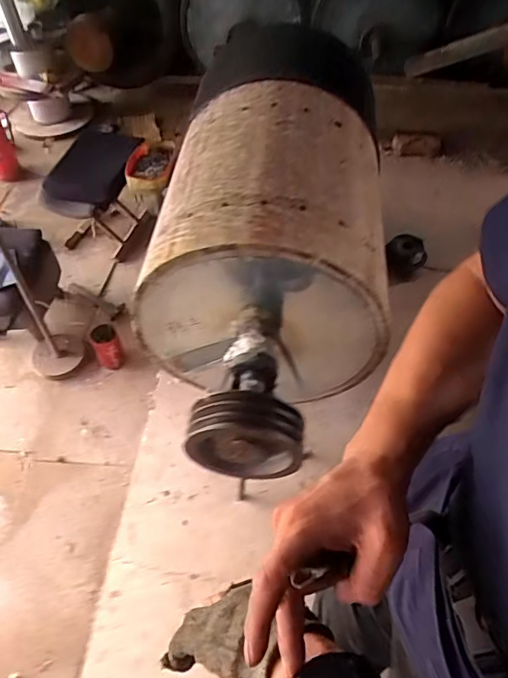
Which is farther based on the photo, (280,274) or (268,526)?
(268,526)

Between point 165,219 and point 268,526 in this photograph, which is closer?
point 165,219

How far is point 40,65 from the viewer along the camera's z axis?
7.014 feet

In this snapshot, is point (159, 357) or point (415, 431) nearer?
point (415, 431)

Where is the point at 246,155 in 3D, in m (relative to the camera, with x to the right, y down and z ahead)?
(-0.016, -0.416, 1.134)

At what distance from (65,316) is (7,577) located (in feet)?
2.58

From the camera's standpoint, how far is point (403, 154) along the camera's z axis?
221.4cm

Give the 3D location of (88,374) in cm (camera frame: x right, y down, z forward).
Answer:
(-52.9, 11.3, 159.5)

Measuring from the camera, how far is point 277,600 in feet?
1.04

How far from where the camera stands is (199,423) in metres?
0.98

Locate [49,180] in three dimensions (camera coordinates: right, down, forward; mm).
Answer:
(-727, -564, 1781)

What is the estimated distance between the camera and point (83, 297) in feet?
5.79

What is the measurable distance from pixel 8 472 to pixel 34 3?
1.84 m

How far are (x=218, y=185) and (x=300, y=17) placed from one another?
153.5 cm

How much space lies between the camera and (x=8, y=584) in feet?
4.07

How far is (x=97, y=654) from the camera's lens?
3.774ft

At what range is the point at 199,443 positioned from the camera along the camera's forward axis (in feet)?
3.19

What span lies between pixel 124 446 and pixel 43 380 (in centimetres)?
34.9

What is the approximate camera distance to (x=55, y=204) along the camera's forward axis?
1.74 metres

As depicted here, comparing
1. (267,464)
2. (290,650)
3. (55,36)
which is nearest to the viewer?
(290,650)

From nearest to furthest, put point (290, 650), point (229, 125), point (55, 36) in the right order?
point (290, 650) → point (229, 125) → point (55, 36)

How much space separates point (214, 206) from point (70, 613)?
3.340 feet

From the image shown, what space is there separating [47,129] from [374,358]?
1886 millimetres
